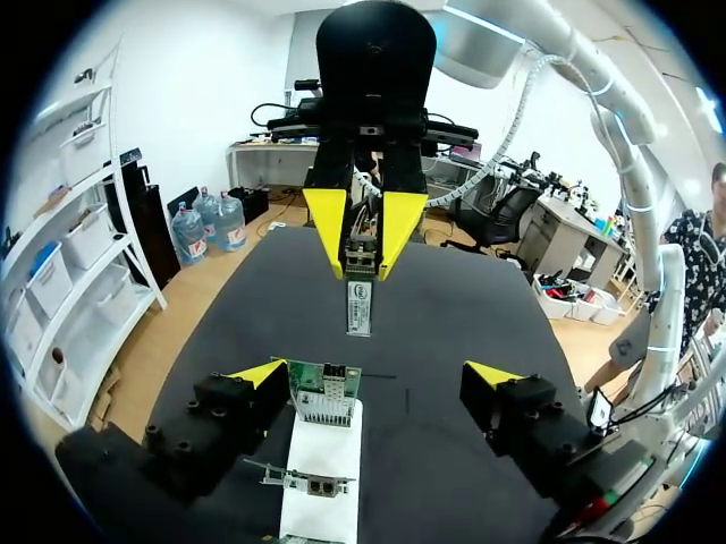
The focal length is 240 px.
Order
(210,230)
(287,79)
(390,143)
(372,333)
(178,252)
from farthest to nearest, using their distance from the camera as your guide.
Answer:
(287,79)
(210,230)
(178,252)
(372,333)
(390,143)

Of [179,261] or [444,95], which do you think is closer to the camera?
[179,261]

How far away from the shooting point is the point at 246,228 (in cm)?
204.9

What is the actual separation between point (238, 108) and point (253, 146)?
60.2 centimetres

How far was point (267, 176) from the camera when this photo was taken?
2952 mm

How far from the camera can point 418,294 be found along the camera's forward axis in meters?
0.451

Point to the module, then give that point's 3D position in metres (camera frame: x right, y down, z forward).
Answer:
(360,307), at (-0.008, 0.018, 0.138)

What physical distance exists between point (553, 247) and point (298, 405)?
6.466ft

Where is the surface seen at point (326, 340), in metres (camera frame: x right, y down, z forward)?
(-0.072, 0.095, 0.343)

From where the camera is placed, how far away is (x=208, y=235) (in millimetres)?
1686

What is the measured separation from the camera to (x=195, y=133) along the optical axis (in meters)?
1.446

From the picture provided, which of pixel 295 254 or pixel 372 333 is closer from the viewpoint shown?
pixel 372 333

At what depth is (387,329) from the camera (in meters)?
0.376

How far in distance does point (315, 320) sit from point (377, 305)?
0.359 ft

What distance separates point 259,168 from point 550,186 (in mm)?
3380

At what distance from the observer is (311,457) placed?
20.0 centimetres

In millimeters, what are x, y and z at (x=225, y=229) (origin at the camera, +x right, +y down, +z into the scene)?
(-1180, -376, 1602)

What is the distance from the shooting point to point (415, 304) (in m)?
0.429
